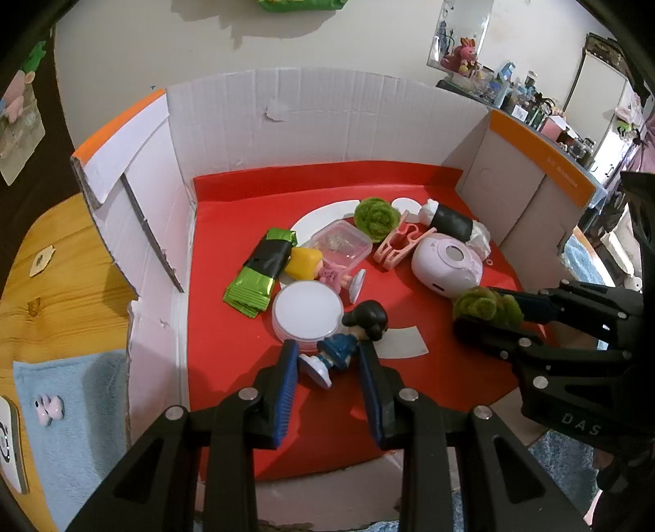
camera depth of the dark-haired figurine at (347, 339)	11.6 centimeters.
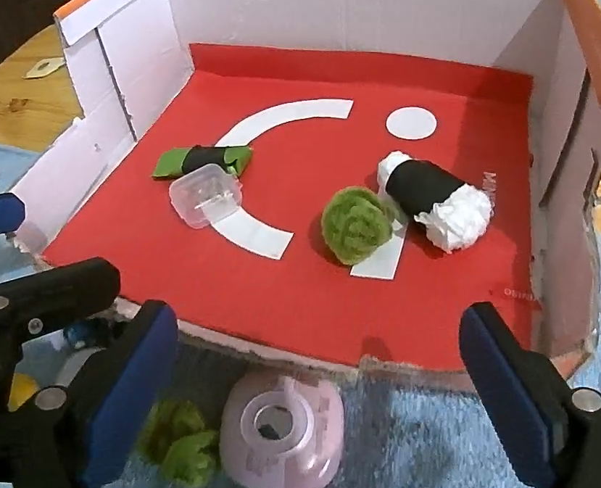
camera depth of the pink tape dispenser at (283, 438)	14.7 centimeters.
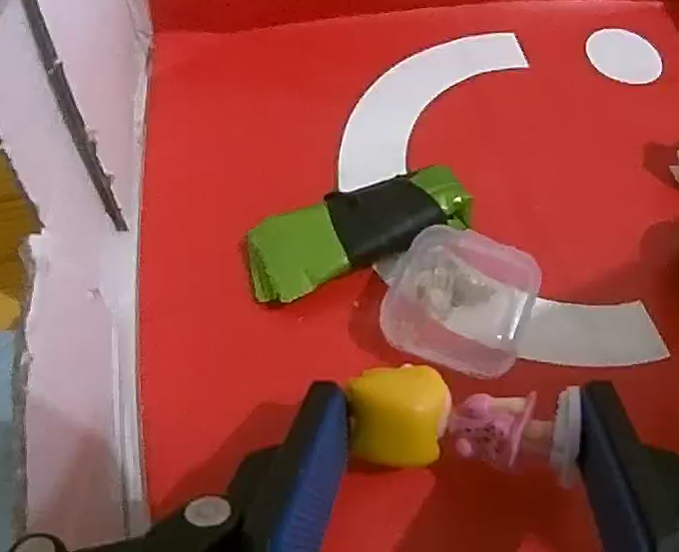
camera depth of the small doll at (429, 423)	11.3 centimeters.
